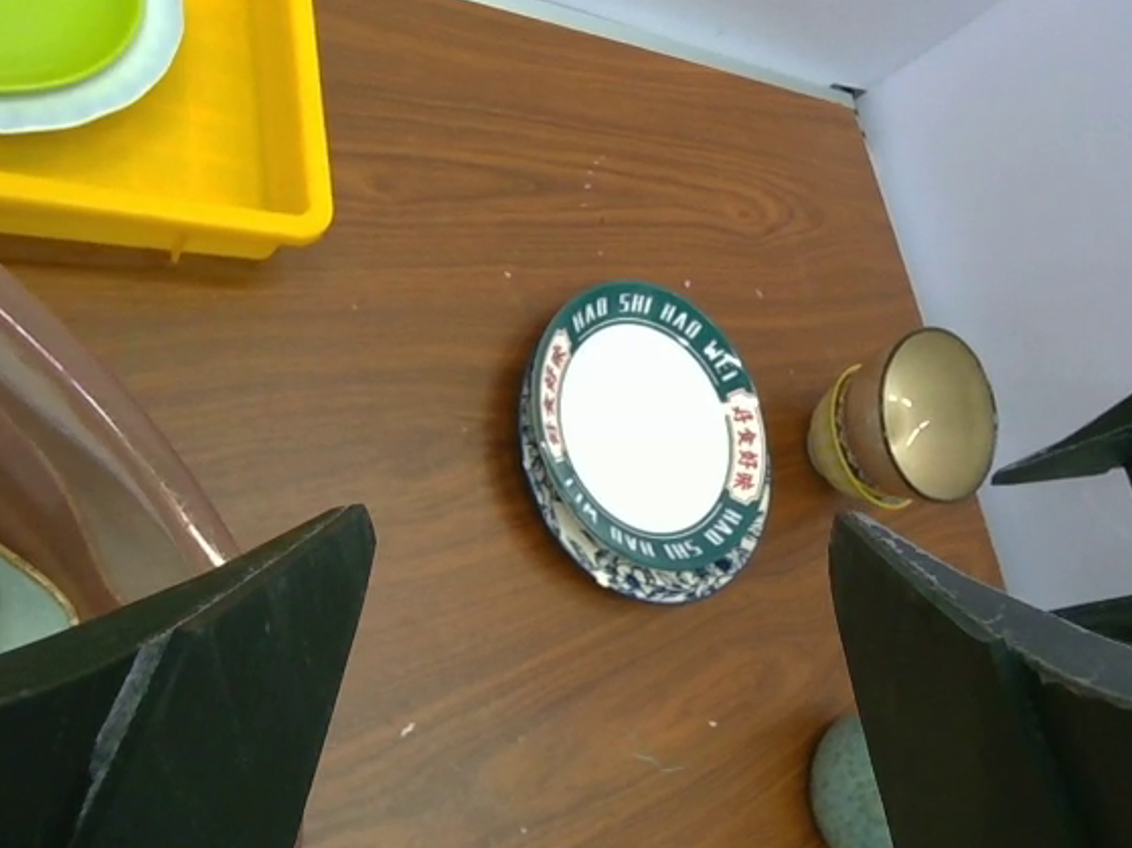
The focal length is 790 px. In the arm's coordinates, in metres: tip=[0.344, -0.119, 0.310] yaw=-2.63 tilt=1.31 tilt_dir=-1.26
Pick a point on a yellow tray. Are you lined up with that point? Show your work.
Yellow tray: pixel (211, 168)
Where the gripper would land if lowered straight down: (246, 649)
Offset right in the image ≈ -0.062 m
Offset up in the image ≈ 0.243 m
Image right, in the arm's axes = (cos(yaw), sin(yaw)) = (cos(-2.63), sin(-2.63)) = (-0.872, -0.490)
Image up, in the arm's axes = (-sin(yaw), cos(yaw)) = (0.490, -0.872)
Move = offset right × image right + offset up × image up = -0.062 × (-0.872, -0.490) + 0.243 × (0.490, -0.872) = (0.173, -0.182) m
Target = tip + move = (0.344, -0.119) + (0.173, -0.182) = (0.517, -0.301) m
Length of the move = √(0.173² + (-0.182)²) = 0.251 m
Lined up (within 0.02 m)? 0.251 ≥ 0.02, so no
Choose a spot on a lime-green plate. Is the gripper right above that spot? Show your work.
Lime-green plate: pixel (63, 1)
Where the gripper would land if lowered straight down: (246, 649)
Offset right in the image ≈ -0.138 m
Offset up in the image ≈ 0.279 m
Image right, in the arm's axes = (cos(yaw), sin(yaw)) = (cos(-2.63), sin(-2.63)) = (-0.872, -0.490)
Image up, in the arm's axes = (-sin(yaw), cos(yaw)) = (0.490, -0.872)
Move = offset right × image right + offset up × image up = -0.138 × (-0.872, -0.490) + 0.279 × (0.490, -0.872) = (0.257, -0.176) m
Target = tip + move = (0.344, -0.119) + (0.257, -0.176) = (0.601, -0.295) m
Length of the move = √(0.257² + (-0.176)²) = 0.311 m
Lined up (within 0.02 m)? 0.311 ≥ 0.02, so no
